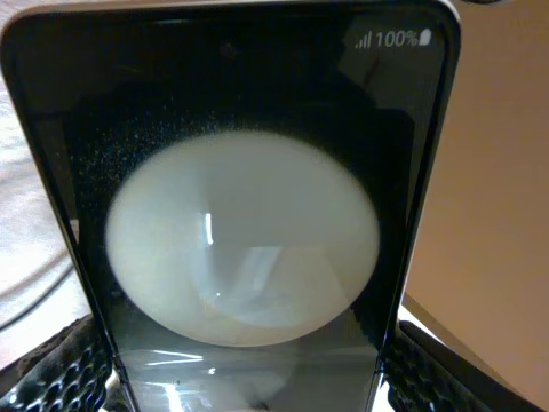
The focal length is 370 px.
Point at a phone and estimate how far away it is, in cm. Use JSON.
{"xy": [232, 121], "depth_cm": 6.4}
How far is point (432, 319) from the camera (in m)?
0.875
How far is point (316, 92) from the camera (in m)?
0.061
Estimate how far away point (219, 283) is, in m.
0.080
